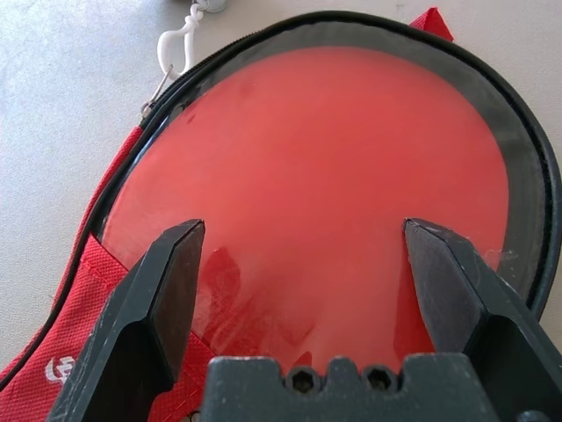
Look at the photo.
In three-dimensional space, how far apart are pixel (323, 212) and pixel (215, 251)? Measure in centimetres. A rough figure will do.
Around 4 centimetres.

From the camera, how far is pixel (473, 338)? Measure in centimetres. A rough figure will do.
About 8 centimetres.

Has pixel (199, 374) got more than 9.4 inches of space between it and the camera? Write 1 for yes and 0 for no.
0

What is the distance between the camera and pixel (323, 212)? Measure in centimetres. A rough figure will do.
13 centimetres from the camera.

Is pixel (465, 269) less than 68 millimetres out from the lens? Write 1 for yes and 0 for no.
0

